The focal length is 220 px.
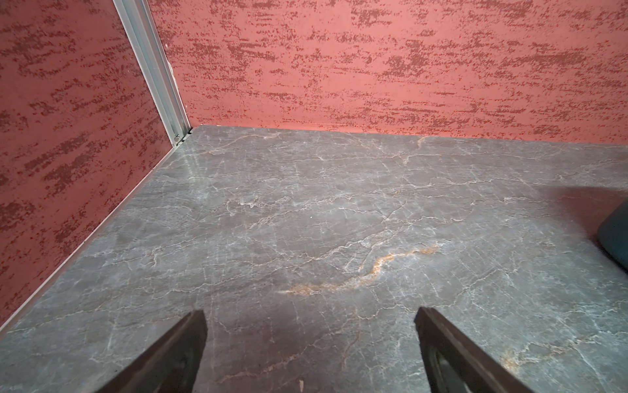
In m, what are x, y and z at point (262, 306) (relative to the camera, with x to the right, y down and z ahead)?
(-0.043, 0.090, 0.192)

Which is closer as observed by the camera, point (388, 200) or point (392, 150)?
point (388, 200)

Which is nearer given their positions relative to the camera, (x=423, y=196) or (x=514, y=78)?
(x=423, y=196)

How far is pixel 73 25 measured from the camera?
0.269m

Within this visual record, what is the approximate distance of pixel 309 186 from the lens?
12.14 inches

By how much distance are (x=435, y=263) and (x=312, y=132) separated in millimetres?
291

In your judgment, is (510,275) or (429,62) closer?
(510,275)

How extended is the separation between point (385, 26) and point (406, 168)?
0.209 m

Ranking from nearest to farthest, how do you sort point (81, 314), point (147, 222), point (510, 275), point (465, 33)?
point (81, 314)
point (510, 275)
point (147, 222)
point (465, 33)

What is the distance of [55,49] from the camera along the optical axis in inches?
9.89

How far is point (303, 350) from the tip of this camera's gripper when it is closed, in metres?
0.096

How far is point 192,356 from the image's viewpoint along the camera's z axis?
0.086 m

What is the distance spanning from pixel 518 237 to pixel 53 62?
561mm

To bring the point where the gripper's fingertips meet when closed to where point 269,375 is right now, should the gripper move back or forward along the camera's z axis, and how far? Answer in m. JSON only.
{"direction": "forward", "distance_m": 0.062}

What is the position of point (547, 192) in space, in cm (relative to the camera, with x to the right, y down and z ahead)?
(33.2, -0.4, 30.9)

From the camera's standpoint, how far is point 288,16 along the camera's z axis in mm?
342

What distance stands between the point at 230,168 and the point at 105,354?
22.6 cm

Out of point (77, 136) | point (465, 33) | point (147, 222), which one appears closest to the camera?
point (147, 222)

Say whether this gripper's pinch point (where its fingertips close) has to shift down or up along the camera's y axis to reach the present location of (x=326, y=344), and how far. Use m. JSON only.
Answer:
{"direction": "down", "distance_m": 0.058}

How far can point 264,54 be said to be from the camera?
0.377 meters

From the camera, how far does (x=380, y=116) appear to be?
0.433m

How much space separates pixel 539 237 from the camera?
9.91 inches

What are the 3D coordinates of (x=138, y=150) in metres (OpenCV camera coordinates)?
(-0.294, -0.070, 0.375)

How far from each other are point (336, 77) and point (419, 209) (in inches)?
10.17

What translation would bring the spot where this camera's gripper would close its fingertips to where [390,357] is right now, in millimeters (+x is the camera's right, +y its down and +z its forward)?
(59, 65, 71)

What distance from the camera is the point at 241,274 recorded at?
0.213 m

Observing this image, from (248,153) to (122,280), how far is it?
0.224 metres
